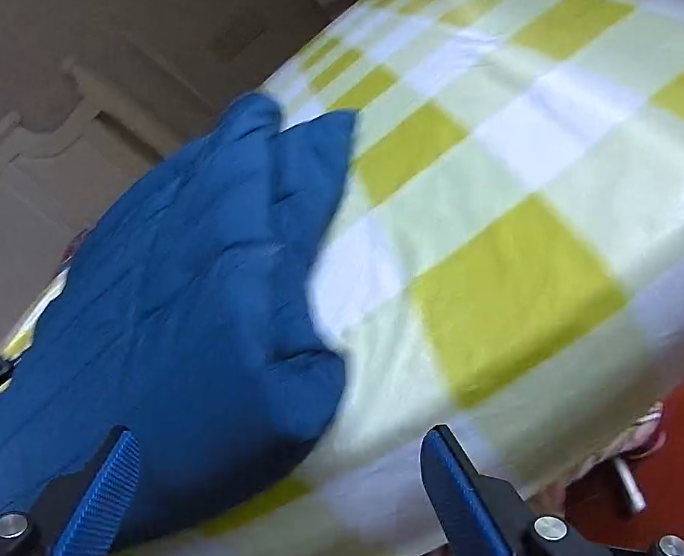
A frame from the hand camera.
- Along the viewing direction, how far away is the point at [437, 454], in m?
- 0.100 m
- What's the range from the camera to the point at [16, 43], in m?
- 1.030 m
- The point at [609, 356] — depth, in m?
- 0.107 m
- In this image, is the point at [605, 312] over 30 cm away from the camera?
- No
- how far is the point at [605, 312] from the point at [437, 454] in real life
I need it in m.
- 0.057 m
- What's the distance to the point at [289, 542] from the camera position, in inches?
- 5.8 in
